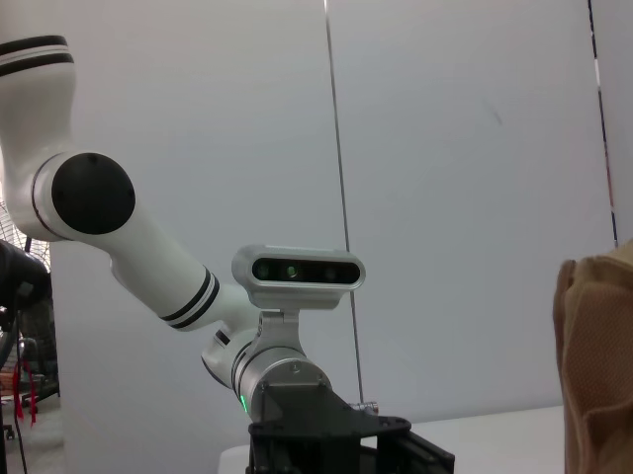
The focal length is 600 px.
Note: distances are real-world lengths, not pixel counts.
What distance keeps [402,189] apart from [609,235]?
319 mm

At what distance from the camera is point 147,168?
812mm

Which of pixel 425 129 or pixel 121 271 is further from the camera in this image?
pixel 425 129

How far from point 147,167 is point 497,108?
1.650ft

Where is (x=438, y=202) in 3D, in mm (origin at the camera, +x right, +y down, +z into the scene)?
(166, -51, 861)

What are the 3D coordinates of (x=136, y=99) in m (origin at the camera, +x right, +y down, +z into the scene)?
(-0.251, -0.188, 0.814)

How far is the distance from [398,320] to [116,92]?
0.50 metres

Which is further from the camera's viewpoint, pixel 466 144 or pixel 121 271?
pixel 466 144

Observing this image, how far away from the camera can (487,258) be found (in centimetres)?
86.7

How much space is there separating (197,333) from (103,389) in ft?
0.45

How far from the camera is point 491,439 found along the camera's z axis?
28.84 inches

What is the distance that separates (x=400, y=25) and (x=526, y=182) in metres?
0.29

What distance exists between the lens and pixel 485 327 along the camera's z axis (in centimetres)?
86.2

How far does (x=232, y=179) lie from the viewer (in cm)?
82.5

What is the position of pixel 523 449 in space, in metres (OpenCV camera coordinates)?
(0.229, 0.242, 0.690)

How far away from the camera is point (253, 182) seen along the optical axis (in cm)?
82.9

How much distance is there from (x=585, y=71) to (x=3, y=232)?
2.73 metres

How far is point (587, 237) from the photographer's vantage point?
0.89 m

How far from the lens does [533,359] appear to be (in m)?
0.87

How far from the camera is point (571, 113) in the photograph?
892 mm
